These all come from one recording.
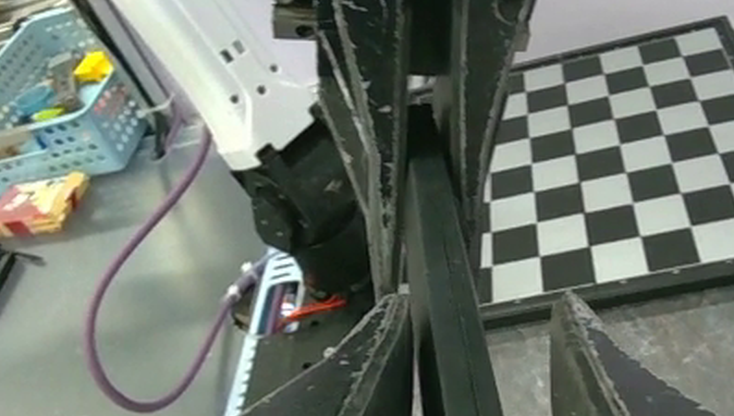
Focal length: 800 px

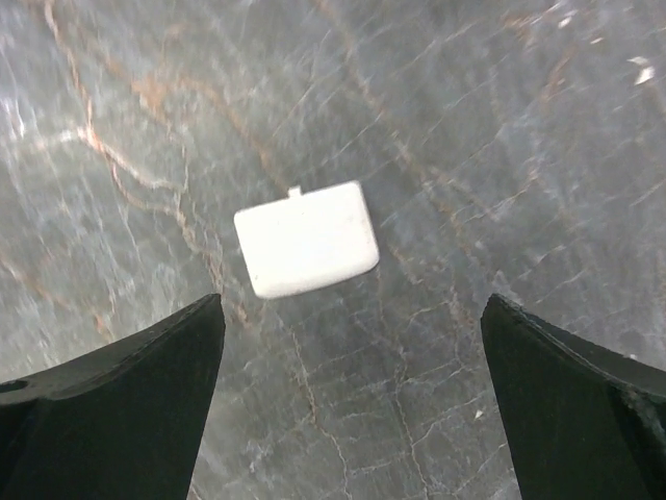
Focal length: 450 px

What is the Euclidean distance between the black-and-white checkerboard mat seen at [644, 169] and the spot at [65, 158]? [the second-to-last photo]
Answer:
61.0 cm
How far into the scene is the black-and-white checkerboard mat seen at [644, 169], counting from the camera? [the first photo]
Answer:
58.6 cm
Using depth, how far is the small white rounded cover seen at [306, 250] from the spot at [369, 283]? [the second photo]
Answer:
3.0 cm
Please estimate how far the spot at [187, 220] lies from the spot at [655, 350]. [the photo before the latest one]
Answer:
47.0 cm
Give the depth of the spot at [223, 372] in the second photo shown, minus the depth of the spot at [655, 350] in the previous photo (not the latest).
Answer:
-31.4 cm
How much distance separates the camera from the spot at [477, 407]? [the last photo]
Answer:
18.8 cm
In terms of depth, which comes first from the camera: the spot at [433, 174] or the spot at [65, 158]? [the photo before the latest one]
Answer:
the spot at [433, 174]
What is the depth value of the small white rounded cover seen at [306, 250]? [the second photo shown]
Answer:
16.9 cm
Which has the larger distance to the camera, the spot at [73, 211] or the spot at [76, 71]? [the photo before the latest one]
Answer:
the spot at [76, 71]
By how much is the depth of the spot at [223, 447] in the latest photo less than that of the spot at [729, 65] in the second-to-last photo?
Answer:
46.2 cm
